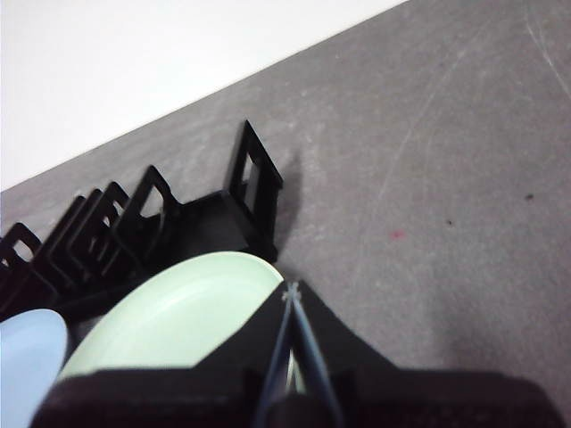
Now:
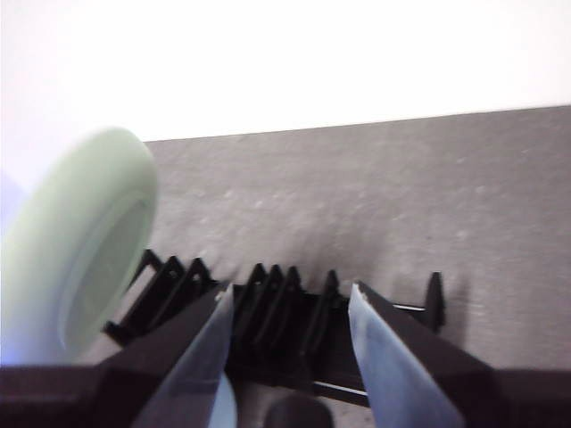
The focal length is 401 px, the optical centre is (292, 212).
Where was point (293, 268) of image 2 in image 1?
[111, 183]
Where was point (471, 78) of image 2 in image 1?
[279, 19]
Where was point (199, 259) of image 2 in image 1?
[19, 225]
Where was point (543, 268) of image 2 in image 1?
[359, 115]
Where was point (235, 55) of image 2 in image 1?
[58, 63]
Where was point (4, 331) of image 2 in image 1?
out of view
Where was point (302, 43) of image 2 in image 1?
[117, 30]
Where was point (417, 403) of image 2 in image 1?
on the gripper
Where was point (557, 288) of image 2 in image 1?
[371, 122]
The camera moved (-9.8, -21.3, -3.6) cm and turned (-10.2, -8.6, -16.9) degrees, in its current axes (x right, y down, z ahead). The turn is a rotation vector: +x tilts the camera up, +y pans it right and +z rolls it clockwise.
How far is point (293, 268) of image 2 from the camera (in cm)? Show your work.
In image 1: (111, 183)
Lens distortion: small
Corrected for the turn = (111, 183) rotated by (10.2, 8.6, 16.9) degrees = (199, 71)
Disparity in y = 71 − 268 = -197 px
Pixels from centre = 71 − 212 = -141 px
Depth = (focal length × move down − pixels from centre × move ahead) ÷ disparity = (401 × (-21.3) − (-141) × (-3.6)) ÷ (-197) = (-8541.3 − 507.6) ÷ (-197) = -9048.9 ÷ (-197) = 45.9 cm
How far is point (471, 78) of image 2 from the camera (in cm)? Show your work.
In image 1: (279, 19)
Lens distortion: small
Corrected for the turn = (279, 19) rotated by (10.2, 8.6, 16.9) degrees = (417, -67)
Disparity in y = -67 − 78 = -145 px
Pixels from centre = -67 − 212 = -279 px
Depth = (focal length × move down − pixels from centre × move ahead) ÷ disparity = (401 × (-21.3) − (-279) × (-3.6)) ÷ (-145) = (-8541.3 − 1004.4) ÷ (-145) = -9545.7 ÷ (-145) = 65.8 cm
